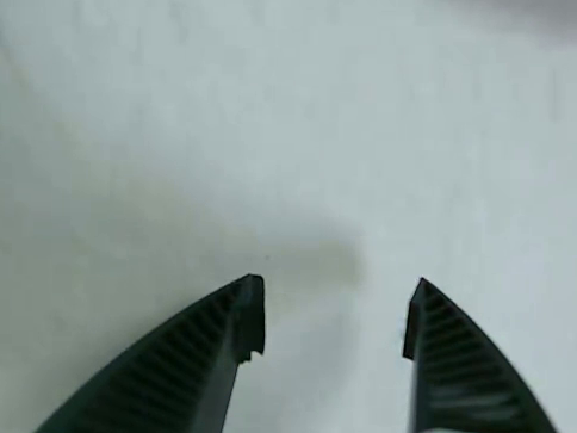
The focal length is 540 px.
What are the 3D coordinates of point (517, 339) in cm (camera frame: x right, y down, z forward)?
(6.4, 3.4, 15.0)

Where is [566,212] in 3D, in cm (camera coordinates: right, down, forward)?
(7.9, -0.1, 15.3)

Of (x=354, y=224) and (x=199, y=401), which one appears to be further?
(x=354, y=224)

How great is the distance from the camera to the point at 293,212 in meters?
0.14

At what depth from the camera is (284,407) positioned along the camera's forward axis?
0.463ft

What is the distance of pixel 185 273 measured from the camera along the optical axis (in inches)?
5.46

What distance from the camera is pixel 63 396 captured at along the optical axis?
0.14 metres

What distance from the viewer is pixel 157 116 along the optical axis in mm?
138

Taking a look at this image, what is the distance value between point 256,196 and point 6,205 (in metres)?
0.06

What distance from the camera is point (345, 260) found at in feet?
0.47

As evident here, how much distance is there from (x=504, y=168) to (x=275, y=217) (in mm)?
66

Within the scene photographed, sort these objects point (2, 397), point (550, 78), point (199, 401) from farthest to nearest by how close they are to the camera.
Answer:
point (550, 78)
point (2, 397)
point (199, 401)

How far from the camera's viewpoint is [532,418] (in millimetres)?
85

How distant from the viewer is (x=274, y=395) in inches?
5.55

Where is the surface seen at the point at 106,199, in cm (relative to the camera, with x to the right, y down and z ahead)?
(-4.6, -0.4, 13.6)

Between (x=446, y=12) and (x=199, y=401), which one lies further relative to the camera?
(x=446, y=12)

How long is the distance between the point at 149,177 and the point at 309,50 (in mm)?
54

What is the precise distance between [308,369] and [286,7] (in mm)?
96

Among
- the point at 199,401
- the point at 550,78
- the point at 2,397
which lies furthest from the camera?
the point at 550,78

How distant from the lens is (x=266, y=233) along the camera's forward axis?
14.2 centimetres

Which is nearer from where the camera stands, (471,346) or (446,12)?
(471,346)

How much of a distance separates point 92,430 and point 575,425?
0.13 meters

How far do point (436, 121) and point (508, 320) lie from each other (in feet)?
0.19
